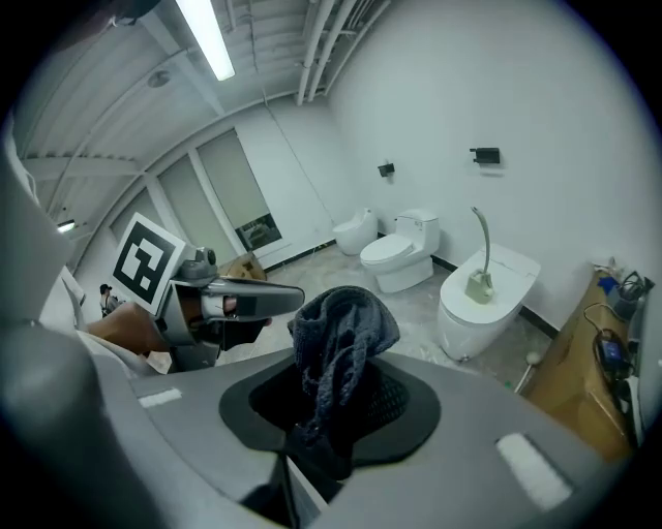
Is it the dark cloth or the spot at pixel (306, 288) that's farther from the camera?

The spot at pixel (306, 288).

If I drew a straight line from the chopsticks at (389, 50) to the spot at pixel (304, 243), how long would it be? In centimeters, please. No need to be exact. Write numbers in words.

No chopsticks in view.

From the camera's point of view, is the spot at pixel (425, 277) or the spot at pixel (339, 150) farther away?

The spot at pixel (339, 150).

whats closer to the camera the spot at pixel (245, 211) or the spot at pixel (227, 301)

The spot at pixel (227, 301).

